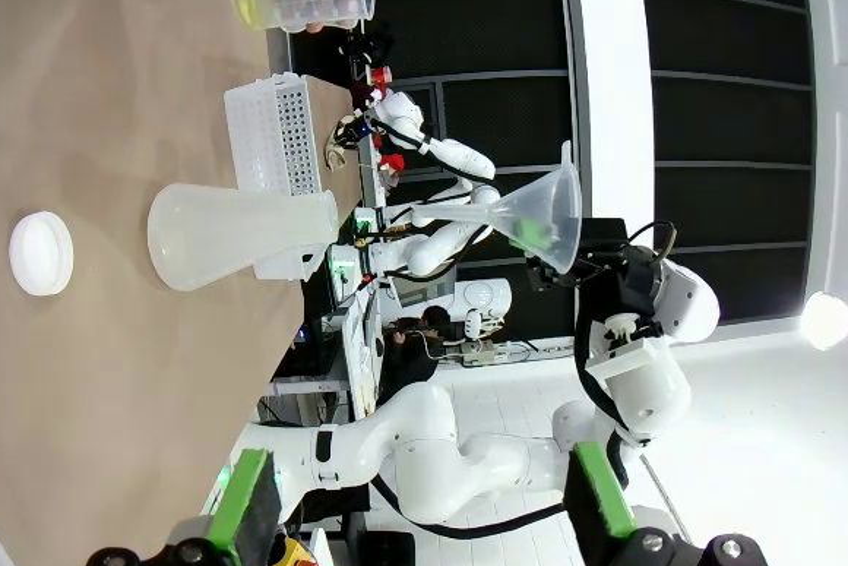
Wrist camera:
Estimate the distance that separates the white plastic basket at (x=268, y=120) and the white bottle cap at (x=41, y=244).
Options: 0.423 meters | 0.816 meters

0.423 meters

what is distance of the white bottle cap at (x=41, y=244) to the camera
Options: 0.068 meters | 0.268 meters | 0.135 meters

0.268 meters

